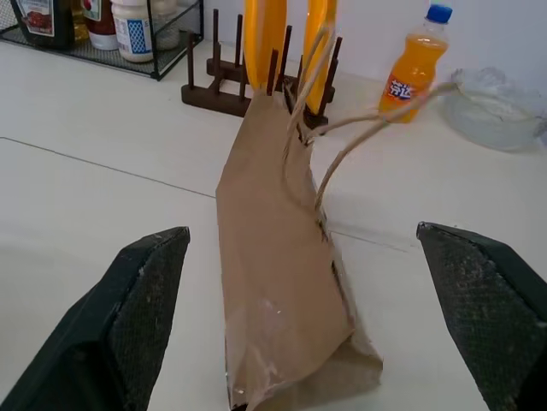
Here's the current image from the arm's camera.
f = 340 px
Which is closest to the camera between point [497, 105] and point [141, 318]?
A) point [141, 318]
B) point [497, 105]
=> A)
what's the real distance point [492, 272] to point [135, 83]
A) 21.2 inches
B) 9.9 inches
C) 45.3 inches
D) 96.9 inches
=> A)
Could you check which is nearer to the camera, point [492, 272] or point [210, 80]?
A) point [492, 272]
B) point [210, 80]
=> A)
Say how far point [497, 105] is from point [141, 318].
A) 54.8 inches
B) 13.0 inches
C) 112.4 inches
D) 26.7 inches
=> D)
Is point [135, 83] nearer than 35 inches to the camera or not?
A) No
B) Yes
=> B)
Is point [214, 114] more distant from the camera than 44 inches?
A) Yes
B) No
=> B)
